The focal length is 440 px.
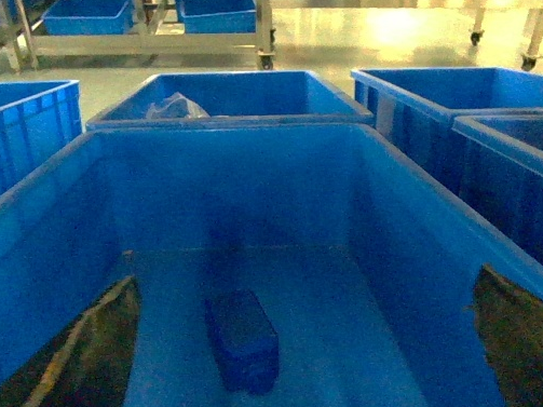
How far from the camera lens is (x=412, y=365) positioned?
35.8 centimetres

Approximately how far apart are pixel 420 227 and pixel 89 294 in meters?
0.32

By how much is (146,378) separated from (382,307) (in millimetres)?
225

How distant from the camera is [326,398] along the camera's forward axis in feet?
1.13

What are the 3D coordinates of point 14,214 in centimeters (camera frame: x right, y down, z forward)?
(-17.9, 0.8, 30.1)

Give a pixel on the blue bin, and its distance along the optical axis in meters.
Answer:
[39, 238], 0.336 meters

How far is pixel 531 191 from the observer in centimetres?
38.4

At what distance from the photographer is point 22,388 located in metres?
0.07

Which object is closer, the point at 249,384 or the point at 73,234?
the point at 249,384

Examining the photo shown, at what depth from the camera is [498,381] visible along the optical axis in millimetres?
95

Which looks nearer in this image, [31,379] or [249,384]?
[31,379]

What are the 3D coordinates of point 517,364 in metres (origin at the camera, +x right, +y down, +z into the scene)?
(0.048, 0.031, 0.086)

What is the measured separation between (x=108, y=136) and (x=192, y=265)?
17.3cm

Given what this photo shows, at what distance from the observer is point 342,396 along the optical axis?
0.35 meters

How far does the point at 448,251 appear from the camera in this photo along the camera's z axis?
0.939ft

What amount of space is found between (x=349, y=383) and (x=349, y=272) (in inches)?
6.01

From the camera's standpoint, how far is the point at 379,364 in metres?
0.37

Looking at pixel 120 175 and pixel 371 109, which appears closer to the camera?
pixel 120 175
